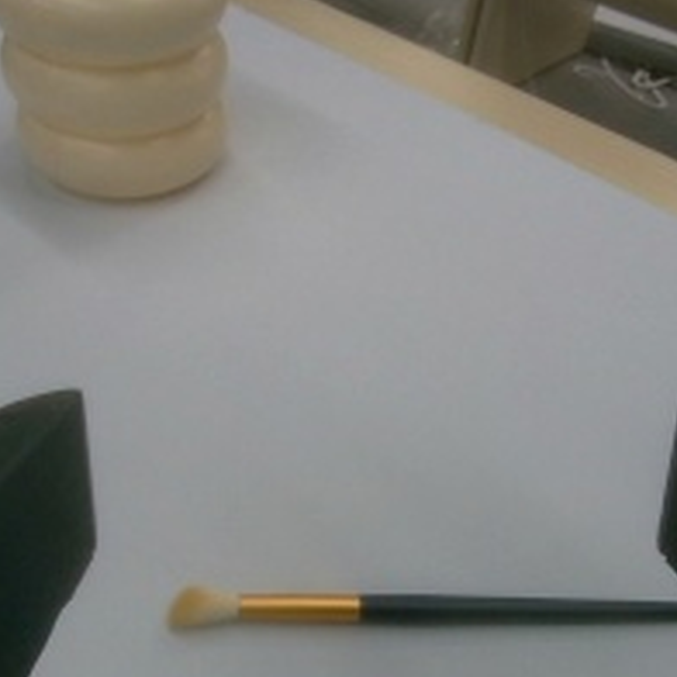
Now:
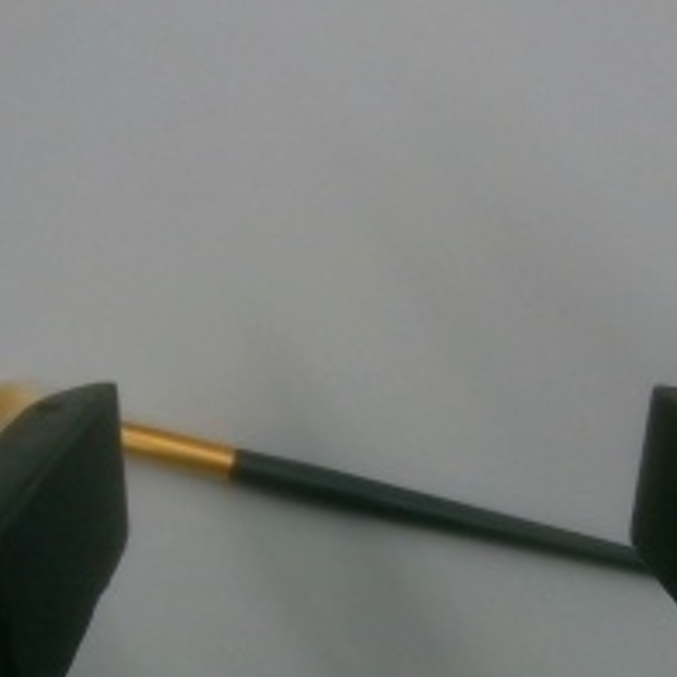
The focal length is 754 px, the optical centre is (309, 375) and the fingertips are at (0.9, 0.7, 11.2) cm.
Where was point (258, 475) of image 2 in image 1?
[380, 611]
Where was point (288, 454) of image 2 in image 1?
[398, 591]
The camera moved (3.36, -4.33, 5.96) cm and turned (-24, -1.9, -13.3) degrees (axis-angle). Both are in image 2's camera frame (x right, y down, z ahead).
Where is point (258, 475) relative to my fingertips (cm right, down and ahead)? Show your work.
Same point in image 1: (380, 611)
Lens distortion: small
Corrected for the turn = (380, 611) rotated by (24, 1.9, 13.3) degrees = (384, 303)
Disparity in y = 303 - 475 = -172 px
Pixels from centre = 303 - 375 = -72 px
Depth = (focal length * move down - pixels from centre * move ahead) / disparity = (754 * (-4.33) - (-72) * 5.96) / (-172) = (-3264.82 - (-429.12)) / (-172) = -2835.7 / (-172) = 16.5 cm
Right of the camera = (x - centre x) * depth / focal length = (258 - 309) * 16.5 / 754 = -1.1 cm
Down from the camera = (y - centre y) * depth / focal length = (475 - 375) * 16.5 / 754 = 2.2 cm
From the fingertips = (right, down, depth) - fingertips = (-1.1, 2.2, 16.5) - (0.9, 0.7, 11.2) = (-2.0, 1.5, 5.3) cm
Would the fingertips close on that exact spot? no
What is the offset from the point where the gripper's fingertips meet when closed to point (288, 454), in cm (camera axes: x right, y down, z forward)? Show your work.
Same point in image 1: (398, 591)
Lens distortion: small
Corrected for the turn = (398, 591) rotated by (24, 1.9, 13.3) degrees = (406, 289)
Disparity in y = 289 - 454 = -165 px
Pixels from centre = 289 - 375 = -86 px
Depth = (focal length * move down - pixels from centre * move ahead) / disparity = (754 * (-4.33) - (-86) * 5.96) / (-165) = (-3264.82 - (-512.56)) / (-165) = -2752.26 / (-165) = 16.7 cm
Right of the camera = (x - centre x) * depth / focal length = (288 - 309) * 16.7 / 754 = -0.5 cm
Down from the camera = (y - centre y) * depth / focal length = (454 - 375) * 16.7 / 754 = 1.7 cm
From the fingertips = (right, down, depth) - fingertips = (-0.5, 1.7, 16.7) - (0.9, 0.7, 11.2) = (-1.4, 1.0, 5.5) cm
Would the fingertips close on that exact spot? no
